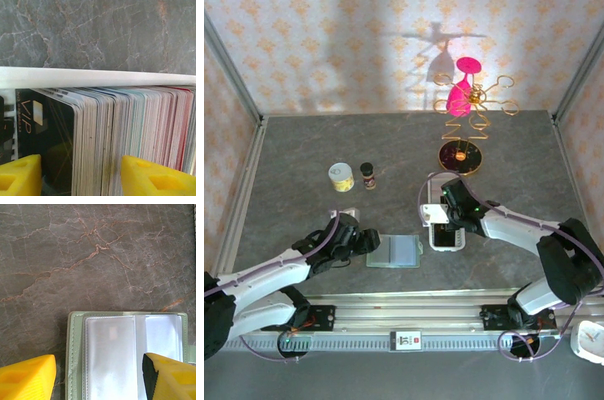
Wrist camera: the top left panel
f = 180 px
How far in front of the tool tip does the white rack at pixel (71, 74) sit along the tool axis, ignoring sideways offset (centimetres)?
1.1 cm
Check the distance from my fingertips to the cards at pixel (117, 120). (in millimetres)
30 mm
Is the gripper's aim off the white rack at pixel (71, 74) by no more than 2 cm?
nope
